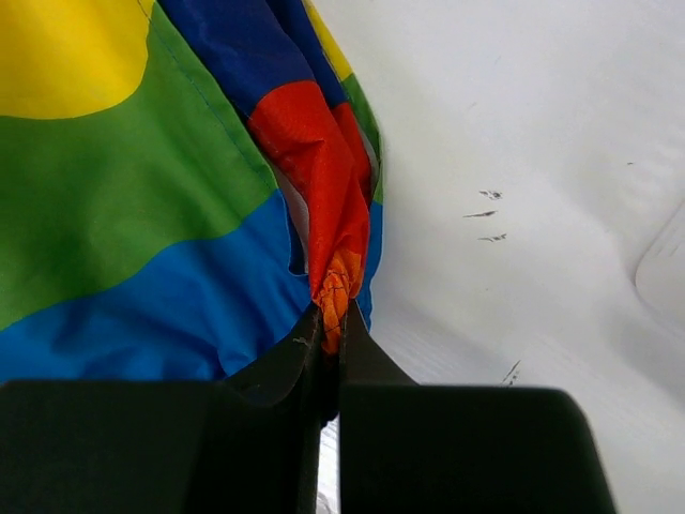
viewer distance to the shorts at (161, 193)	211 mm
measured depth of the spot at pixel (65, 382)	34 mm
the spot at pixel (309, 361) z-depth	92 mm
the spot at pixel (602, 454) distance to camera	227 mm
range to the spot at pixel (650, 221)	218 mm
